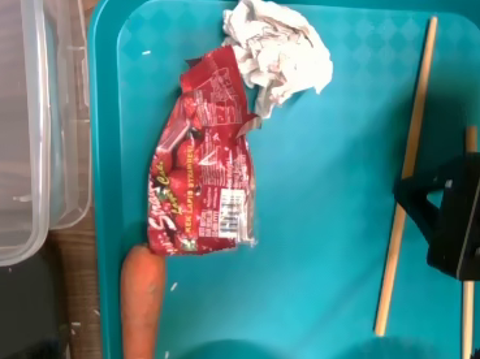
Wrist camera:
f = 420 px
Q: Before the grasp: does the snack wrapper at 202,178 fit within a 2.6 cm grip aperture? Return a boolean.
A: False
